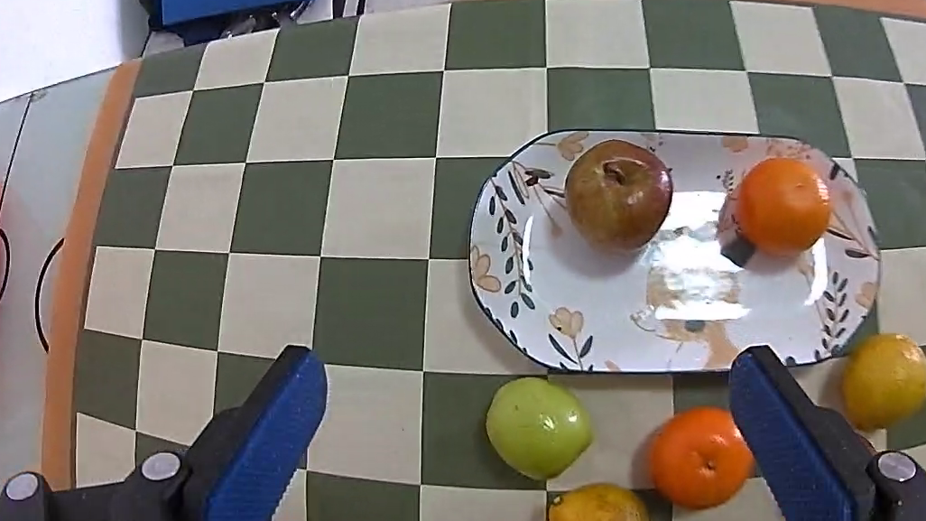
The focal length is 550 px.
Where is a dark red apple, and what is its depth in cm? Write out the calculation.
Location: (618, 182)
Opposite edges: (580, 232), (657, 156)
Size in the image = sqrt((657 - 580)^2 + (232 - 156)^2) = 108 px
True size ≈ 6.4 cm
Distance = focal length * true size / size in the image = 550 * 6.4 / 108 = 32.6 cm
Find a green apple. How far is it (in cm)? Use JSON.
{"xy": [538, 427], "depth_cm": 28.2}
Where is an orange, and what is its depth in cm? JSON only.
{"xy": [699, 451], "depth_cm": 27.1}
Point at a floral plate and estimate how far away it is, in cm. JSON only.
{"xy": [679, 305], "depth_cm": 33.9}
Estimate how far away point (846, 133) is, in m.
0.385
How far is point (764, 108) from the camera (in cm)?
39.6
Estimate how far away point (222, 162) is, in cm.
40.6
